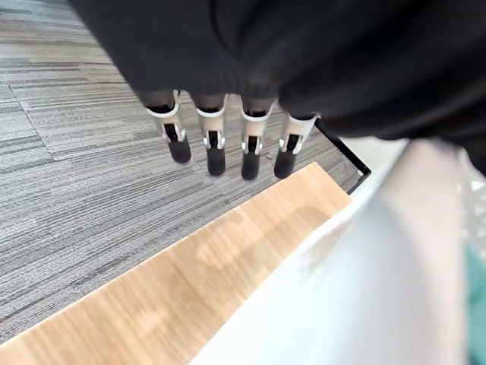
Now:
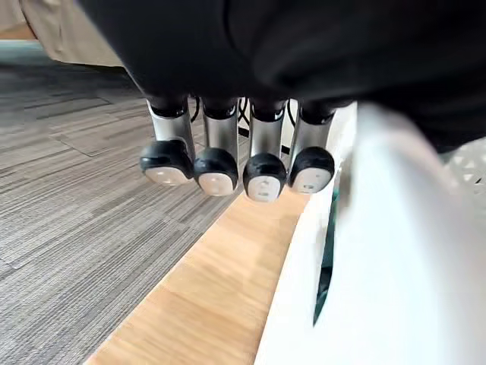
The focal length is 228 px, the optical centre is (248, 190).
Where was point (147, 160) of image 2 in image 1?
moved
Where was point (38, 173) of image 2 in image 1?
[107, 77]
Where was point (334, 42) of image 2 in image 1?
on the gripper
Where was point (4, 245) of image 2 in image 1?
[60, 131]
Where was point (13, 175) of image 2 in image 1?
[85, 70]
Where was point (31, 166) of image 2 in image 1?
[103, 68]
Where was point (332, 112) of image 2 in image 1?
on the gripper
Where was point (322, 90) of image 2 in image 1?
on the gripper
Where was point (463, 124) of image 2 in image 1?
on the gripper
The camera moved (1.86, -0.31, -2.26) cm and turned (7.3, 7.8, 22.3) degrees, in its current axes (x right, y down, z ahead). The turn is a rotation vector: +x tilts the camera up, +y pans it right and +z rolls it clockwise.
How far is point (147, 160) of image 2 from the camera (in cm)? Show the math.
Same point in image 1: it moved, so can't triangulate
Depth by eye ≈ 8.9 cm
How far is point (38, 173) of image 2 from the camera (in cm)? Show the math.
Same point in image 1: (107, 77)
Lens distortion: small
Corrected for the turn = (107, 77) rotated by (-7.3, -7.8, -22.3) degrees = (37, 171)
Disparity in y = 171 - 173 = -2 px, too small to triangulate
Depth by eye ≈ 75.4 cm
